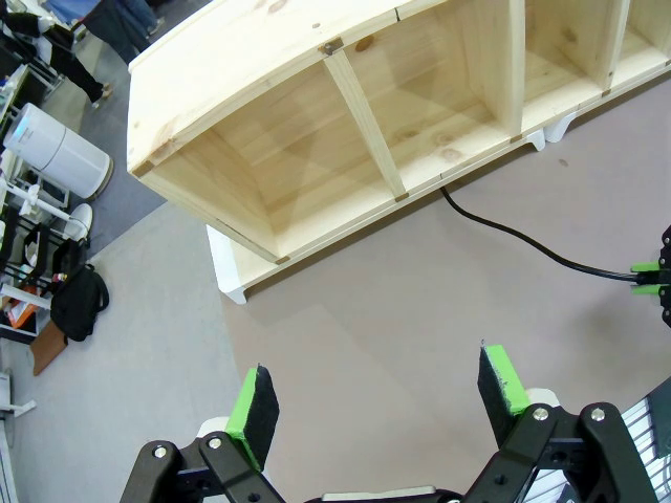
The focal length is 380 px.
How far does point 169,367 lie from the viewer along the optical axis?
169.4 centimetres

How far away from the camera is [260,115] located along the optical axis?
0.526 m

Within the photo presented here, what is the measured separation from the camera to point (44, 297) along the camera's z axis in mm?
2144

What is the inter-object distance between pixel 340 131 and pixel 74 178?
8.253 feet

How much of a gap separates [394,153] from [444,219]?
0.120m

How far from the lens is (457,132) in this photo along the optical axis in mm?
498

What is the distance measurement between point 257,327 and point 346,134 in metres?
0.336

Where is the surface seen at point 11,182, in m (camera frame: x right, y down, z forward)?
(-2.288, -0.525, 1.935)

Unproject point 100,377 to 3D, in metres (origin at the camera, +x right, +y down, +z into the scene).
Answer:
(-1.382, 0.710, 1.859)

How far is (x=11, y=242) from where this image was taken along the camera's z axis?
1669mm

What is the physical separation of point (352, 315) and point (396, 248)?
117mm

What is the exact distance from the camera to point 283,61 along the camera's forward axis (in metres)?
0.270

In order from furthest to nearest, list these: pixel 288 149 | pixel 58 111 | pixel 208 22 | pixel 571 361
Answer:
pixel 58 111
pixel 288 149
pixel 571 361
pixel 208 22

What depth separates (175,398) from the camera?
1.626 meters

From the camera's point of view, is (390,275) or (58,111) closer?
(390,275)

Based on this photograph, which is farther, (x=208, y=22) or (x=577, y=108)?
(x=577, y=108)

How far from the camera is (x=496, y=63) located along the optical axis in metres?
0.379
